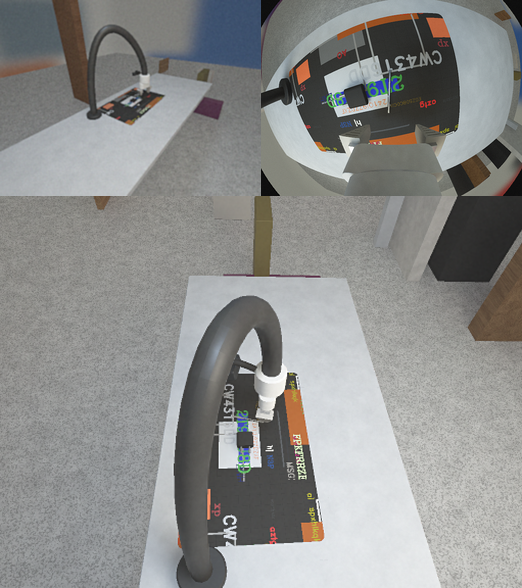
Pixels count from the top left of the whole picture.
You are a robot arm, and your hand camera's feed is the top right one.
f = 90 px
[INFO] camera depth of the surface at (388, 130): 18.7 centimetres
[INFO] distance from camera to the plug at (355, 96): 15.2 centimetres
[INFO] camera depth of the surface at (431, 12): 12.0 centimetres
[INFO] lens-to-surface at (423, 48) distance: 14.4 centimetres
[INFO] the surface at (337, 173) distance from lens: 26.0 centimetres
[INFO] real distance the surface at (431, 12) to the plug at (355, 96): 23.3 centimetres
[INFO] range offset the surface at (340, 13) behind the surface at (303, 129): 43.7 centimetres
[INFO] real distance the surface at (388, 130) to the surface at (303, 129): 29.5 centimetres
